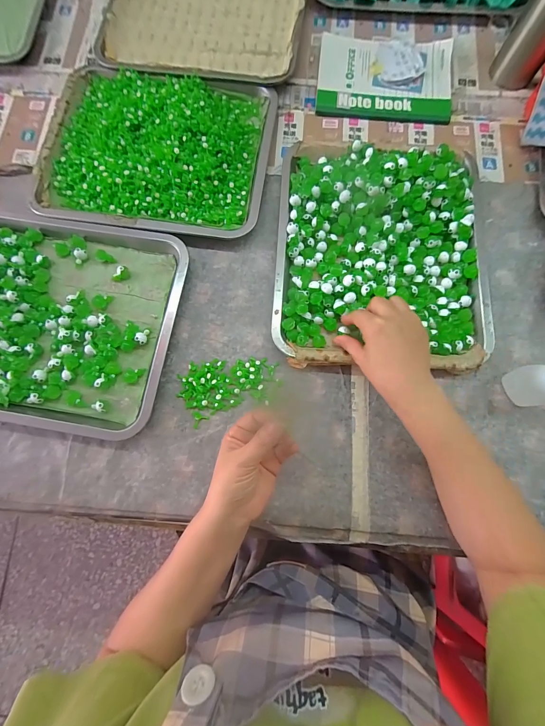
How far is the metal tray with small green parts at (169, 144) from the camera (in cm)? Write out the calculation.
Edge pixels: (45, 139), (266, 170)
Real span ≈ 30.6 cm
Apparent span = √((266 − 45)² + (170 − 139)²) = 223 px
Focal length ≈ 310 px
Distance from the camera = focal length × real span ÷ apparent span = 310 × 30.6 ÷ 223 = 42.5 cm
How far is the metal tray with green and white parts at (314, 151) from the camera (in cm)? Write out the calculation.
Edge pixels: (343, 143), (343, 365)
Real span ≈ 27.7 cm
Apparent span = 365 − 143 = 222 px
Distance from the camera = focal length × real span ÷ apparent span = 310 × 27.7 ÷ 222 = 38.7 cm
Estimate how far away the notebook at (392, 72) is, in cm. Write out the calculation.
Edge pixels: (318, 76), (452, 81)
Real span ≈ 20.1 cm
Apparent span = √((452 − 318)² + (81 − 76)²) = 134 px
Distance from the camera = focal length × real span ÷ apparent span = 310 × 20.1 ÷ 134 = 46.5 cm
